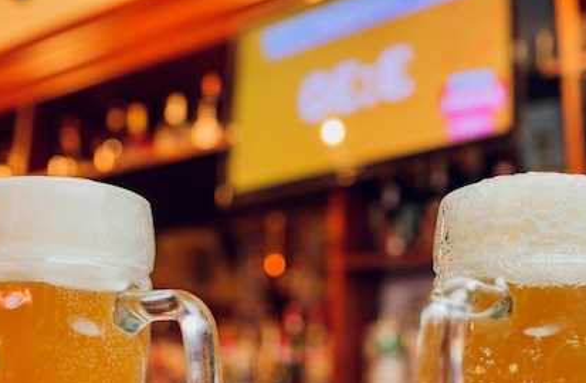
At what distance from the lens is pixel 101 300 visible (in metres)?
0.55

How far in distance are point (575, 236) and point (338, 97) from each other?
6.90 feet

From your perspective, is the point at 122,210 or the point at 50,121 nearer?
the point at 122,210

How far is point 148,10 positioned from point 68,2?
0.39 metres

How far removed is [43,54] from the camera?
3.64 metres

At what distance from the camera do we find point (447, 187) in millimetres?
2755

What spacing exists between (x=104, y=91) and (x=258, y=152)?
109 centimetres

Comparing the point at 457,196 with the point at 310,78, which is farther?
the point at 310,78

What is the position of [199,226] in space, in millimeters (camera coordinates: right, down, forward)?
(-427, 159, 3719)

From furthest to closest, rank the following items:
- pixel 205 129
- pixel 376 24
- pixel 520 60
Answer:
pixel 205 129 > pixel 376 24 > pixel 520 60

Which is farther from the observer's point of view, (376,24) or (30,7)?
(30,7)

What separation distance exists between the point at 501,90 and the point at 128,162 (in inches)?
64.5

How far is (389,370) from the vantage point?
2494mm

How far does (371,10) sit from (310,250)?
1.22 meters

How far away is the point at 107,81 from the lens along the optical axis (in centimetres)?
343

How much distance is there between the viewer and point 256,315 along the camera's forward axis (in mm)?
3516

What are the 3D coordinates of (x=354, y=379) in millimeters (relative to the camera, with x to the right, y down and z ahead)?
(190, 586, 2545)

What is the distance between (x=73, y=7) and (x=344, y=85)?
4.81 ft

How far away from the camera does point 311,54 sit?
271cm

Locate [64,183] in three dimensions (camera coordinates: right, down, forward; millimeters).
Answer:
(-158, -5, 562)

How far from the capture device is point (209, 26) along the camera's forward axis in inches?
122

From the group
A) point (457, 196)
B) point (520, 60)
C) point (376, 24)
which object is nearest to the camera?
point (457, 196)

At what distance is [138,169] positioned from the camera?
10.5 feet
